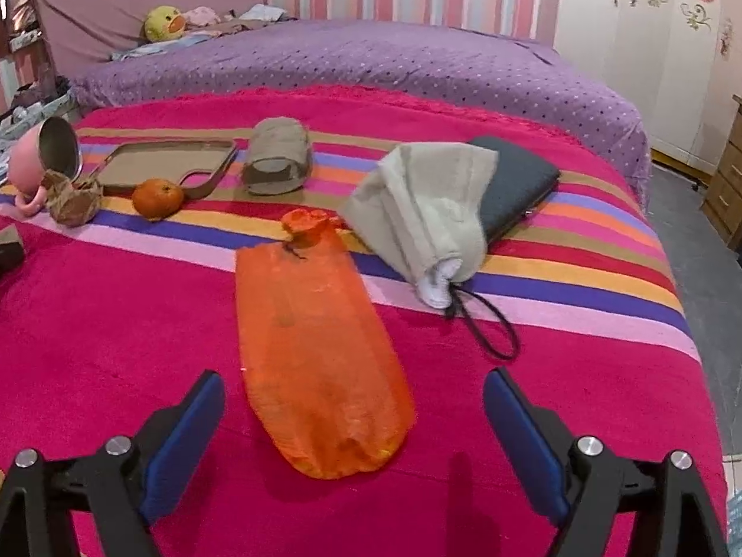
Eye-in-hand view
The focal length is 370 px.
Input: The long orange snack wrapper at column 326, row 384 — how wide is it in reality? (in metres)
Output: around 0.065 m
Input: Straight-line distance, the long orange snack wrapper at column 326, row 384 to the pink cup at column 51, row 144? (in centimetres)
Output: around 38.1 cm
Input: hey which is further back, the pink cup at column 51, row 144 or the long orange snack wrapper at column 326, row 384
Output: the pink cup
